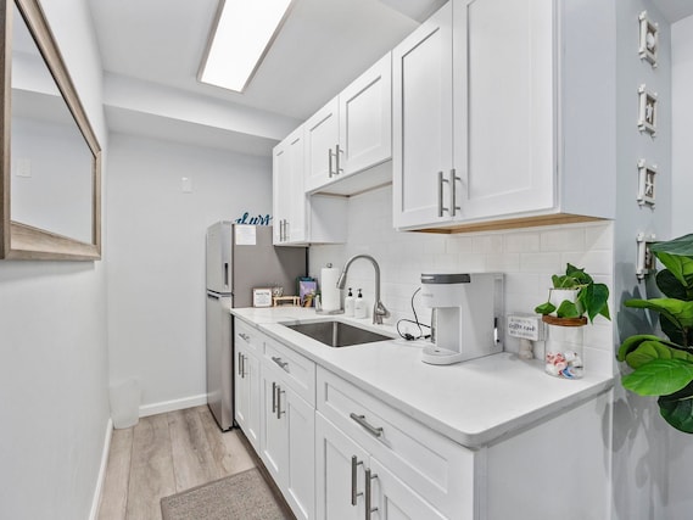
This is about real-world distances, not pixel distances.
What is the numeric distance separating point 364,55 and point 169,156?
6.30 ft

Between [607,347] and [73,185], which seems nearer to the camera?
[607,347]

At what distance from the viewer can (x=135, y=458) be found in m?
2.41

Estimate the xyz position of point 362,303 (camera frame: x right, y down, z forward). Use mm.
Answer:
(110, 291, 2402)

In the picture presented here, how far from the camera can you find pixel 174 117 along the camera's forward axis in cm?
266

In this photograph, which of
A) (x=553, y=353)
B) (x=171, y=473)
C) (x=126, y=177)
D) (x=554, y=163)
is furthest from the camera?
(x=126, y=177)

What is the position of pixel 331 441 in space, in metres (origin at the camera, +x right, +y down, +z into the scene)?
(-0.05, 0.68, 1.35)

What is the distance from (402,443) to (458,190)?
0.86m

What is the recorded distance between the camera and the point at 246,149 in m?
3.31

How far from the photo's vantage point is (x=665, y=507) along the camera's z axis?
1.35m

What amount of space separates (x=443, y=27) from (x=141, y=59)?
193 centimetres

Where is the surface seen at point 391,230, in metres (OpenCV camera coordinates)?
(0.28, -0.18, 2.20)

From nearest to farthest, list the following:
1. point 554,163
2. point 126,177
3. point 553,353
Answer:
1. point 554,163
2. point 553,353
3. point 126,177

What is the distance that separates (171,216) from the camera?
3160mm

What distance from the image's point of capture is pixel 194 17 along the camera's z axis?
6.22 ft

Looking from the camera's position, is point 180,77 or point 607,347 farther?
point 180,77

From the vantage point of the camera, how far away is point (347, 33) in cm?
196

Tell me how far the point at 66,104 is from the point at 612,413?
2.05 metres

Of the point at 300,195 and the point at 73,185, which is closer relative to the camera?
the point at 73,185

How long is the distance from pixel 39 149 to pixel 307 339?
3.95 feet

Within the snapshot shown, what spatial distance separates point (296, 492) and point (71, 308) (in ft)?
3.99

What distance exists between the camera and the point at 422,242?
1.98 metres

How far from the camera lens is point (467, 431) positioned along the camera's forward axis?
0.79 metres
